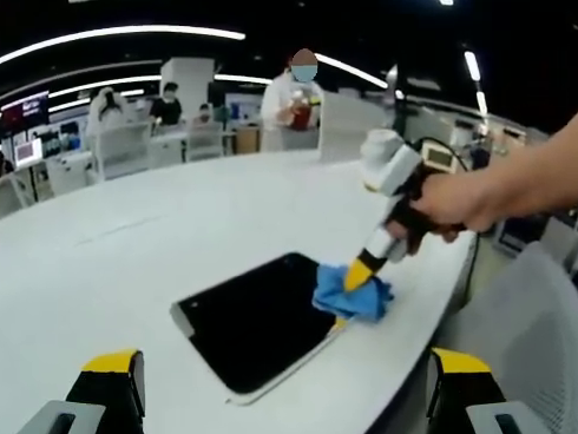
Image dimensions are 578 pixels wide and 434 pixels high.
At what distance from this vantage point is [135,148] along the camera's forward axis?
5.668 feet

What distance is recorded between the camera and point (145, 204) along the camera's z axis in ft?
2.046

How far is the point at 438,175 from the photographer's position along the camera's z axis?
0.243 meters

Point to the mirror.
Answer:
(256, 321)

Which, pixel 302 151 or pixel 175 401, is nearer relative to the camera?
pixel 175 401

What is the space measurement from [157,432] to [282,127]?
1.713 metres

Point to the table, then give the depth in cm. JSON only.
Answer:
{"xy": [89, 297], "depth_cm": 26.9}

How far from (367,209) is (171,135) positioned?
3.080 metres

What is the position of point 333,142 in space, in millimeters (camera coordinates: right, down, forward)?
(228, -388, 1240)

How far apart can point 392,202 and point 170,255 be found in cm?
35.6

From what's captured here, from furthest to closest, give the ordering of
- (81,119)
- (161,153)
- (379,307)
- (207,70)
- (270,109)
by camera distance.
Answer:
(207,70)
(81,119)
(161,153)
(270,109)
(379,307)

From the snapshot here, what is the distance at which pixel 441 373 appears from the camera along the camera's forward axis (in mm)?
70

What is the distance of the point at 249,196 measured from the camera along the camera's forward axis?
0.704m

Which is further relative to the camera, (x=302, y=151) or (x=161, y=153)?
(x=161, y=153)

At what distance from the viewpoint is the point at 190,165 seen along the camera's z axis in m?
1.112

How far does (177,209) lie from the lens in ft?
1.945

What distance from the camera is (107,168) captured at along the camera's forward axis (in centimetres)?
161.0

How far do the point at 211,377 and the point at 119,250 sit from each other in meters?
0.332

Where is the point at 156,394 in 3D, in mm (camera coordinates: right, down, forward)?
(-125, 164, 167)
